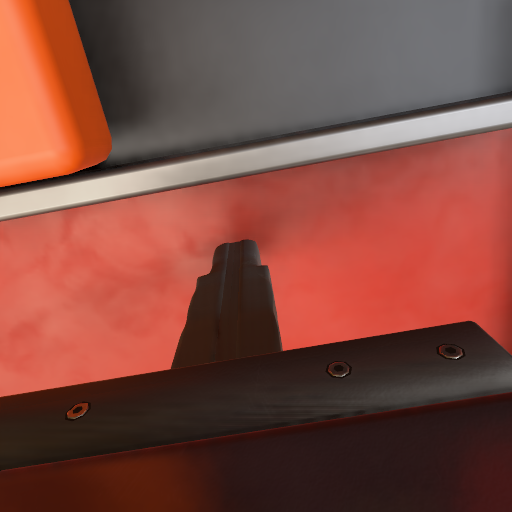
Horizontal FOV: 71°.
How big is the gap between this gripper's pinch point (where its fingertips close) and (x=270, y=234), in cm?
2.9

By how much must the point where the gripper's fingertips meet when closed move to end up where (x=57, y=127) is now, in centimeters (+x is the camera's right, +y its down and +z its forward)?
(-4.6, -3.9, -8.7)

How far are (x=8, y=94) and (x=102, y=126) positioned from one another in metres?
0.030

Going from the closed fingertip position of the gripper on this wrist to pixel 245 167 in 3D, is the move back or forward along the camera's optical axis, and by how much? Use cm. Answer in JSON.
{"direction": "back", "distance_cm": 4.2}

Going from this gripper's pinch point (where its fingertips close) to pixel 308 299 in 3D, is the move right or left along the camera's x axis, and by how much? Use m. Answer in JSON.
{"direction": "right", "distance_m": 0.041}

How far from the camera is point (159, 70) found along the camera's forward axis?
0.485 ft

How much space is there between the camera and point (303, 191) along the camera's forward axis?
195 mm

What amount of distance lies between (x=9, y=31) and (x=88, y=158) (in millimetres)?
35

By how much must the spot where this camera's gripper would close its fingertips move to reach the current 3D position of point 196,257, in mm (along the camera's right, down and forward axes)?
(-26, -3, 22)

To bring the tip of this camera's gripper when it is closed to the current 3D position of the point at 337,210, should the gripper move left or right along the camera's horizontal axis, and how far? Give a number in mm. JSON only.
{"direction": "right", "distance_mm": 54}

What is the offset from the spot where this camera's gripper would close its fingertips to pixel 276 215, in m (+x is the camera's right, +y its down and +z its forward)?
(0.020, -0.026, 0.014)

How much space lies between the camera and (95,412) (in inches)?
2.66

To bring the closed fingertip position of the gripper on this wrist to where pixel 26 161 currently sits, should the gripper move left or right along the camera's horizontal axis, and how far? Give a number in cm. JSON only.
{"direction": "left", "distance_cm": 5.6}

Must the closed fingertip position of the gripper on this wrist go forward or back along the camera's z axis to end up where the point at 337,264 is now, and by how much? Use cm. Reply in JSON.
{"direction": "forward", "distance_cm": 2.6}

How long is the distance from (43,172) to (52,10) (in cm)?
4.5

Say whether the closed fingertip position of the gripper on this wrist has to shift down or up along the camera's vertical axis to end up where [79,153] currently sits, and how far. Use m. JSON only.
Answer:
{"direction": "up", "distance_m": 0.034}

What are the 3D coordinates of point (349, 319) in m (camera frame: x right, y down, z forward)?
(0.059, 0.040, 0.226)

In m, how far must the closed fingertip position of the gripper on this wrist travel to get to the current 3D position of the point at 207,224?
0.032

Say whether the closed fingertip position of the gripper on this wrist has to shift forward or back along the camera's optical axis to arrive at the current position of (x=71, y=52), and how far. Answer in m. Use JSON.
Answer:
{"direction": "back", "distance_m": 0.078}

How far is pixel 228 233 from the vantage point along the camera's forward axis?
20.2 cm
